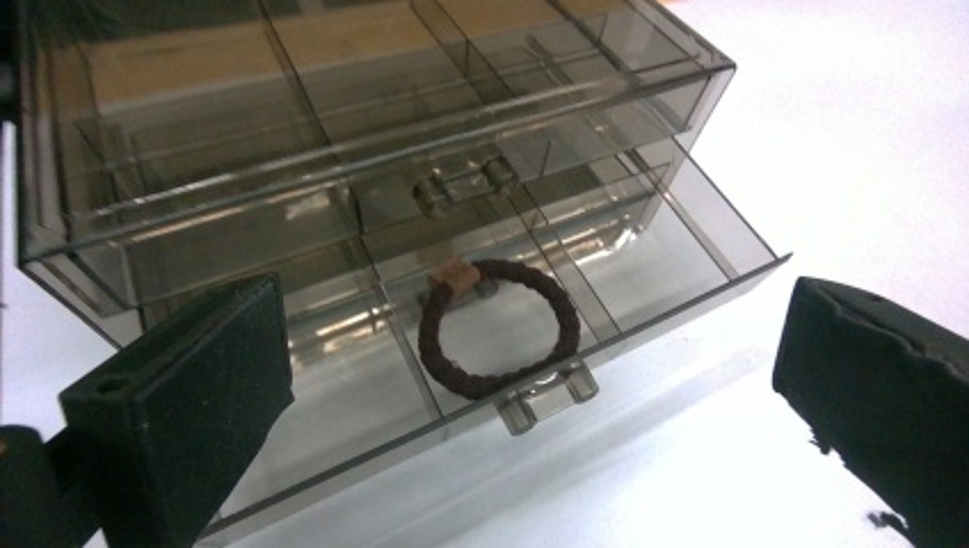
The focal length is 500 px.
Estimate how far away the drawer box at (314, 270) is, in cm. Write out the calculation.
Actual size ≈ 22.9 cm
Edges: (26, 270), (769, 270)
Apparent size = 769 - 26 = 743 px
Depth = focal length · actual size / apparent size = 500 · 22.9 / 743 = 15.4 cm
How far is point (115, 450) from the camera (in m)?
0.056
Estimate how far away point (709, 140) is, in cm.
32.7
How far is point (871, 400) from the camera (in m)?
0.069
